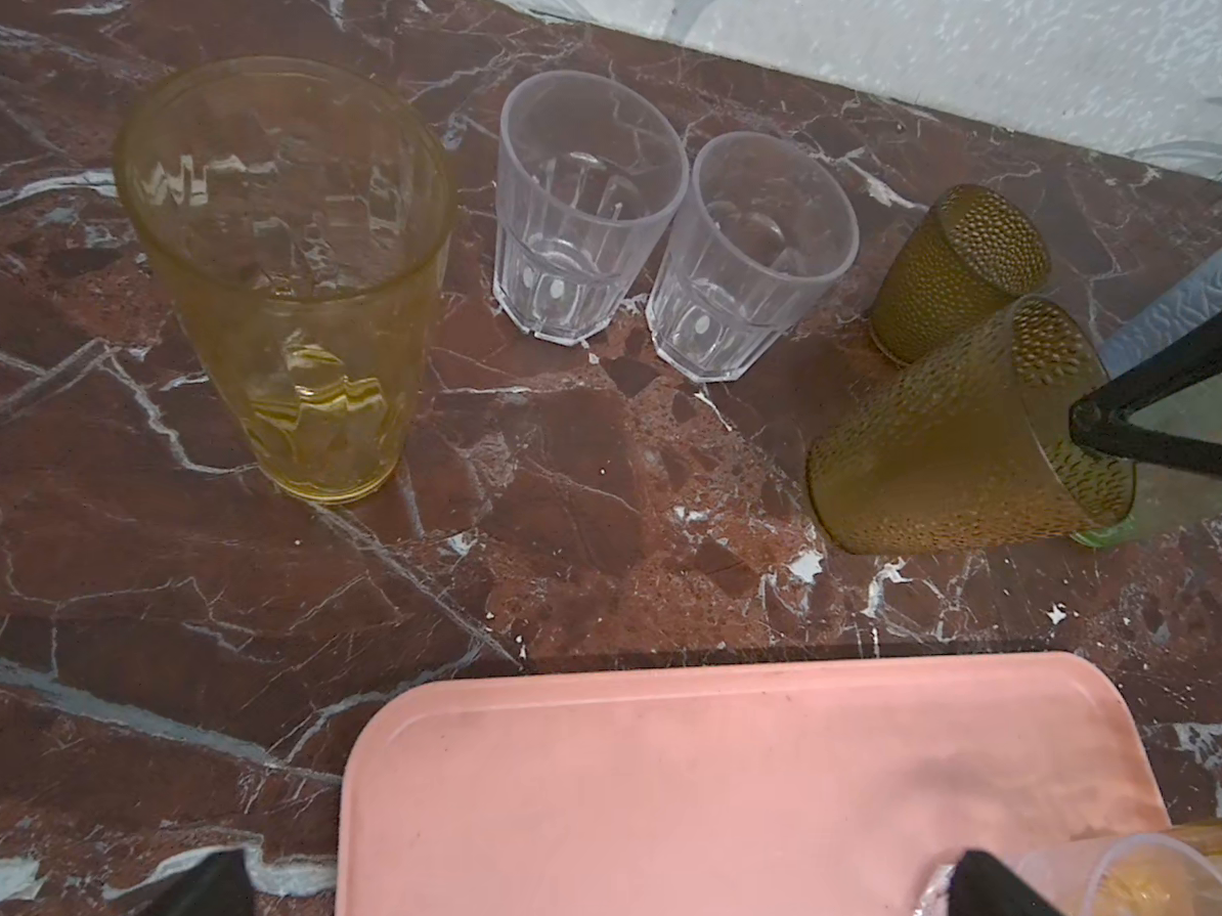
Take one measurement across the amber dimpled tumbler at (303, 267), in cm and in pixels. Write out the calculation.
True size: about 8.2 cm
Opposite edges: (183, 329), (453, 191)
Apparent size = sqrt((453 - 183)^2 + (329 - 191)^2) = 303 px
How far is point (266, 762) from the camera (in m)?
0.251
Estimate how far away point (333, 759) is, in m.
0.257
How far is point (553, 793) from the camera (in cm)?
27.1
